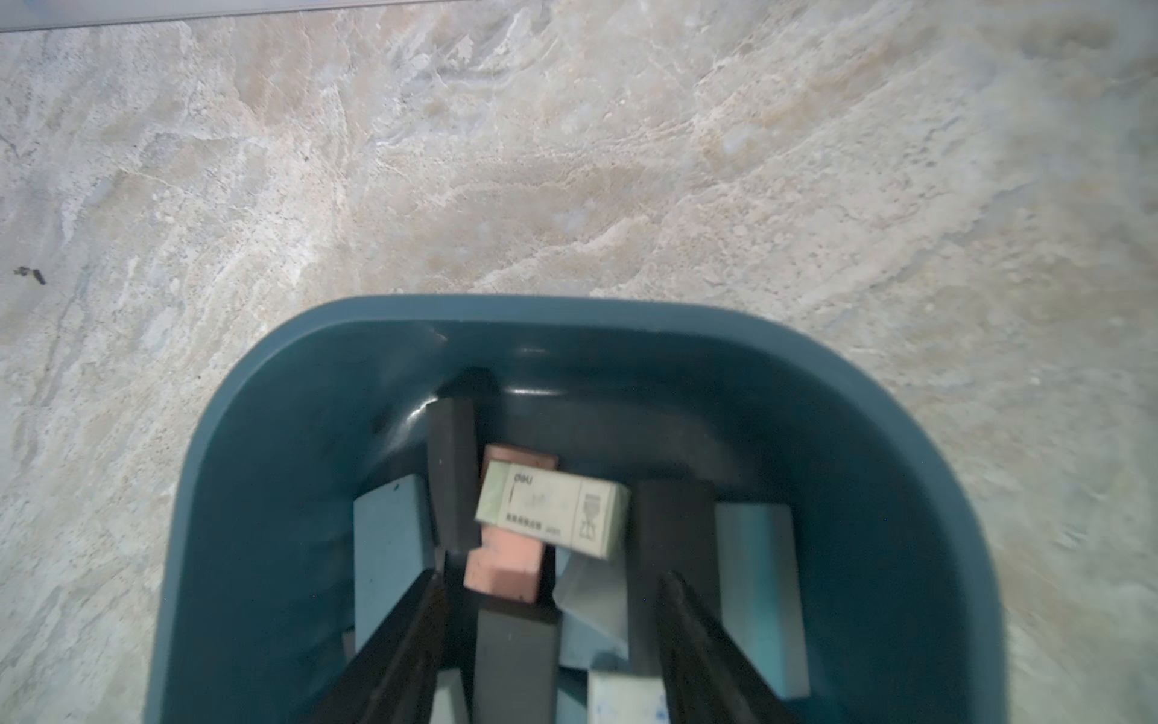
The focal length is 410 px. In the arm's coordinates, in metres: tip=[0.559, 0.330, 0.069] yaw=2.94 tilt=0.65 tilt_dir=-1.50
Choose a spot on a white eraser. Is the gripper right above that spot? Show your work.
White eraser: pixel (564, 508)
Going straight down, the gripper lands at: (569, 567)
Error right in the picture ≈ 0.000 m
Error up in the picture ≈ 0.015 m
Picture right, in the arm's axes = (cos(yaw), sin(yaw)) = (cos(2.94), sin(2.94)) = (-0.980, 0.200)
Picture up, in the arm's axes = (-sin(yaw), cos(yaw)) = (-0.200, -0.980)
Move = error right × picture right + error up × picture up = 0.000 × (-0.980, 0.200) + 0.015 × (-0.200, -0.980) = (-0.003, -0.015) m
New position = tip + move = (0.559, 0.330) + (-0.003, -0.015) = (0.556, 0.315) m
Distance to move = √((-0.003)² + (-0.015)²) = 0.015 m
Lined up (within 0.02 m)? 0.015 < 0.02, so yes
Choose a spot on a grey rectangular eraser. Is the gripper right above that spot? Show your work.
Grey rectangular eraser: pixel (452, 446)
Going straight down, the gripper lands at: (569, 567)
Error right in the picture ≈ -0.038 m
Error up in the picture ≈ 0.030 m
Picture right, in the arm's axes = (cos(yaw), sin(yaw)) = (cos(2.94), sin(2.94)) = (-0.980, 0.200)
Picture up, in the arm's axes = (-sin(yaw), cos(yaw)) = (-0.200, -0.980)
Move = error right × picture right + error up × picture up = -0.038 × (-0.980, 0.200) + 0.030 × (-0.200, -0.980) = (0.031, -0.037) m
New position = tip + move = (0.559, 0.330) + (0.031, -0.037) = (0.590, 0.293) m
Distance to move = √(0.031² + (-0.037)²) = 0.048 m
Lined up (within 0.02 m)? 0.048 ≥ 0.02, so no
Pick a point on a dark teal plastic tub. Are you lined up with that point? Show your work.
Dark teal plastic tub: pixel (653, 390)
Going straight down, the gripper lands at: (569, 567)
Error right in the picture ≈ 0.025 m
Error up in the picture ≈ 0.047 m
Picture right, in the arm's axes = (cos(yaw), sin(yaw)) = (cos(2.94), sin(2.94)) = (-0.980, 0.200)
Picture up, in the arm's axes = (-sin(yaw), cos(yaw)) = (-0.200, -0.980)
Move = error right × picture right + error up × picture up = 0.025 × (-0.980, 0.200) + 0.047 × (-0.200, -0.980) = (-0.034, -0.041) m
New position = tip + move = (0.559, 0.330) + (-0.034, -0.041) = (0.525, 0.289) m
Distance to move = √((-0.034)² + (-0.041)²) = 0.053 m
Lined up (within 0.02 m)? 0.053 ≥ 0.02, so no
